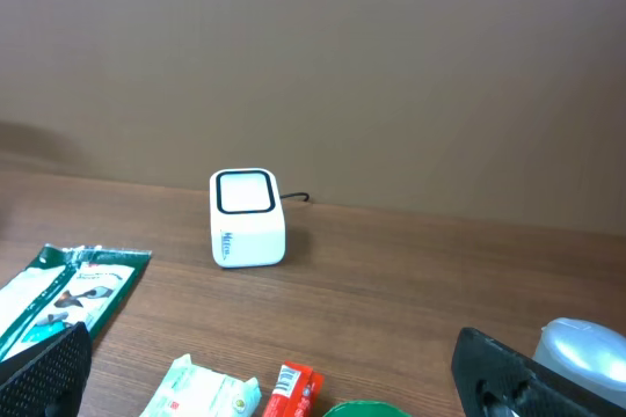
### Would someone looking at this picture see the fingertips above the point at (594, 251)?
nope

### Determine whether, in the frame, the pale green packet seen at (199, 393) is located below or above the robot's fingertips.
below

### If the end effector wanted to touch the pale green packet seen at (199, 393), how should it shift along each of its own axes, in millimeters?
52 mm to the left; 157 mm down; 113 mm forward

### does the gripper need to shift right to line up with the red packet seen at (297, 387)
yep

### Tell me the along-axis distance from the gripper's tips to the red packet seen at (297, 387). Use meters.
0.119 m

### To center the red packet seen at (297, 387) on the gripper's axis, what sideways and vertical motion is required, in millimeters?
17 mm to the right; 157 mm down

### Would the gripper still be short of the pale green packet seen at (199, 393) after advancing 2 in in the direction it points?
yep

